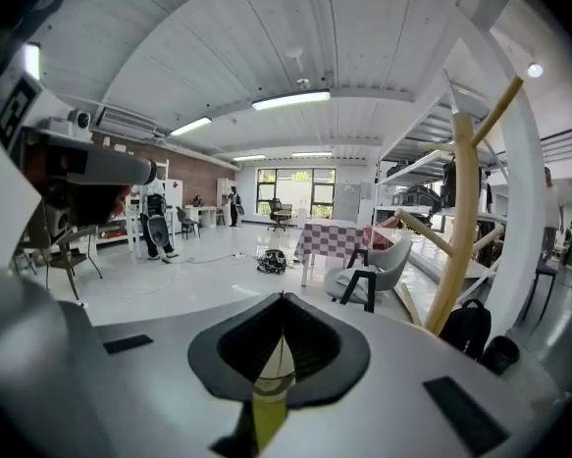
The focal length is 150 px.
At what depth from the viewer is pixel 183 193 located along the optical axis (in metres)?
4.185

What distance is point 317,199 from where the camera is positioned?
4863 mm

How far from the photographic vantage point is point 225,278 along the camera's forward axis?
1787 mm

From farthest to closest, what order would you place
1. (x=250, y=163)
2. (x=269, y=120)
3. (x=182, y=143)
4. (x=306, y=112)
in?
(x=250, y=163)
(x=182, y=143)
(x=269, y=120)
(x=306, y=112)

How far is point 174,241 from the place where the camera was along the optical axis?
8.326 ft

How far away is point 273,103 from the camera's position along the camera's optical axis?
182.5cm

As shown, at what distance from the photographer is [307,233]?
160.8 centimetres

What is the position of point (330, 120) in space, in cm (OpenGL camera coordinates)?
(96.9, 238.3, -272.7)

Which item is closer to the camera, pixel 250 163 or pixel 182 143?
pixel 182 143

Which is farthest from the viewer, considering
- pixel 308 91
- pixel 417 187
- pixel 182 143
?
pixel 182 143

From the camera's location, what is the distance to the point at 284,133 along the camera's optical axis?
11.564 ft

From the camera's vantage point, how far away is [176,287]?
4.544 ft

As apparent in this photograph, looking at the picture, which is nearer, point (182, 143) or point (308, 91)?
point (308, 91)

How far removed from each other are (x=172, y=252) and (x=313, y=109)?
382.7cm

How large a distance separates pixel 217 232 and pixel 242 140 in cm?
287.1

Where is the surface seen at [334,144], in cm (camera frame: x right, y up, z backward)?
(130.0, 227.7, -356.6)

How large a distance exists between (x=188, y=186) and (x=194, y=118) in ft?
7.859

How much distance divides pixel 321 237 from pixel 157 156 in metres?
4.812

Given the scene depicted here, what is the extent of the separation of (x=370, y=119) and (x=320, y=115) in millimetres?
1077

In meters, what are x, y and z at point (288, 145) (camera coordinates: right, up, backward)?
(0.082, 2.361, -3.850)

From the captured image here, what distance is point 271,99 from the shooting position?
1740mm

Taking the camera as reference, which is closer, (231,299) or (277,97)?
(231,299)

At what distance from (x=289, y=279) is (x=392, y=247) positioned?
129.3 centimetres
